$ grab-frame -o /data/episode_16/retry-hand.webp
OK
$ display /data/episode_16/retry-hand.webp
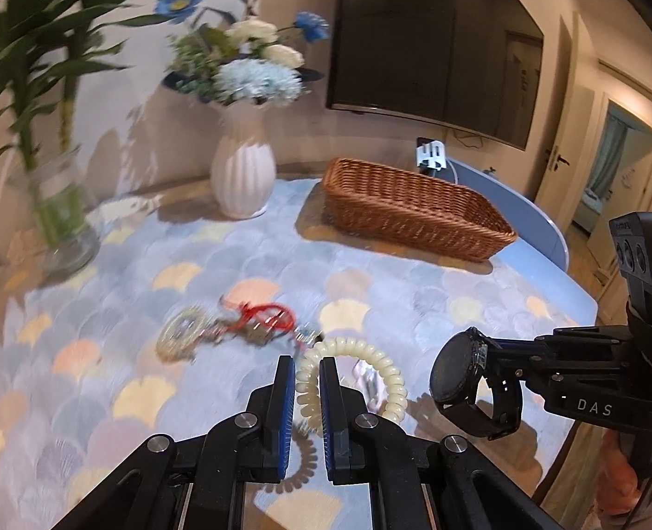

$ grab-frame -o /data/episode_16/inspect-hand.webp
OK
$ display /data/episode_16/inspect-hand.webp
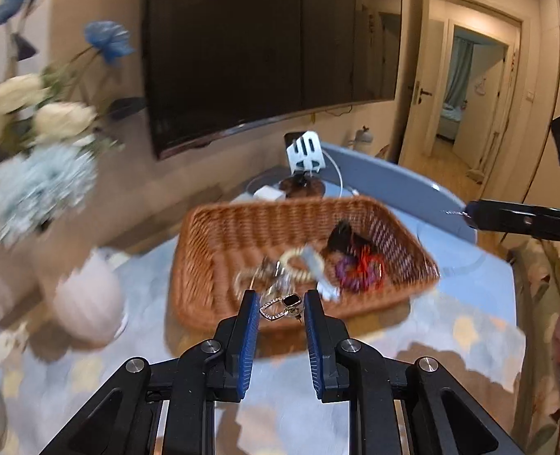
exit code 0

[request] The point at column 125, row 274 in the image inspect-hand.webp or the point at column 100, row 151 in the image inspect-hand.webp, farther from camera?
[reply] The point at column 125, row 274 in the image inspect-hand.webp
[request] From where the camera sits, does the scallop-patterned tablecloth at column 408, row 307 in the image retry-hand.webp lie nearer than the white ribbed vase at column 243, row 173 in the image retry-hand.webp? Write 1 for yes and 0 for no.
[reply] 1
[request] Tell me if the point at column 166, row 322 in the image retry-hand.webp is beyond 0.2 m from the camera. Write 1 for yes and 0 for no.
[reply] 1
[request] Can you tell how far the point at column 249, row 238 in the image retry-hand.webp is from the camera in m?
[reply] 0.363 m
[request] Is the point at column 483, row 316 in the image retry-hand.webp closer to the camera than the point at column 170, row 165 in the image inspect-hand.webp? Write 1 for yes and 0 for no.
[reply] 1
